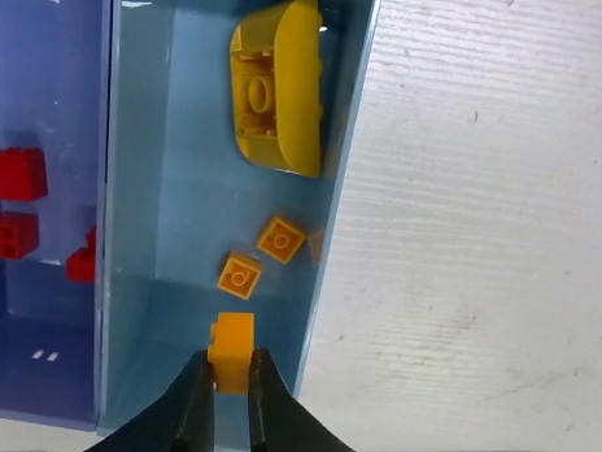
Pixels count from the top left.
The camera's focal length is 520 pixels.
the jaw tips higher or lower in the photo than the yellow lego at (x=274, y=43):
lower
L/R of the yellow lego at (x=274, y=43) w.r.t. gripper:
right
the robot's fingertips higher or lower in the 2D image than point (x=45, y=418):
higher
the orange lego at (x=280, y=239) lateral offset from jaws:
right 1.8 cm
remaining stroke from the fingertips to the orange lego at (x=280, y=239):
8.5 cm
